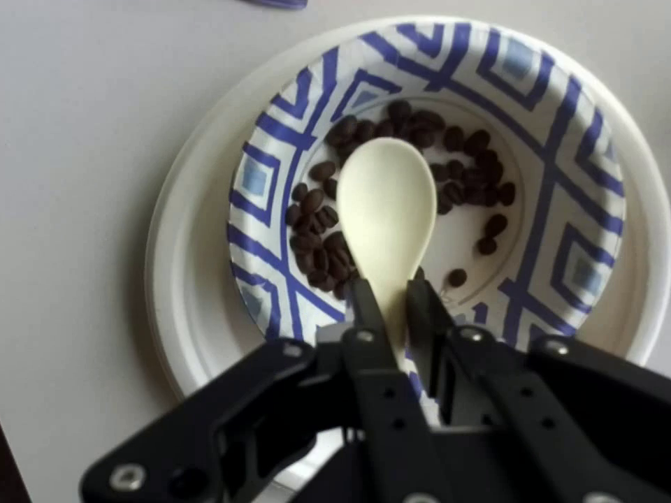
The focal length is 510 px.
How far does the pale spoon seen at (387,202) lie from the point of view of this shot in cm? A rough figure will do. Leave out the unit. 18
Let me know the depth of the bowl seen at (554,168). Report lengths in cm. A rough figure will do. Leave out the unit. 21
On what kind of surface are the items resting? A plain, pale grey-white surface.
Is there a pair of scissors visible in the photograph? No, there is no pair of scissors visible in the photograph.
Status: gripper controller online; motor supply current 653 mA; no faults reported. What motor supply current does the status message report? The reported motor supply current is 653 mA.
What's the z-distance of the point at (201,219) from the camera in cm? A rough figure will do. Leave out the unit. 21
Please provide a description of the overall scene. A black gripper holds a cream-coloured spoon above a white bowl with a blue geometric pattern. The bowl contains dark brown beans that resemble coffee beans, and it rests on a larger plain white dish. The dishes are on a pale surface.
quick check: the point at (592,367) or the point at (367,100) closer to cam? point at (592,367)
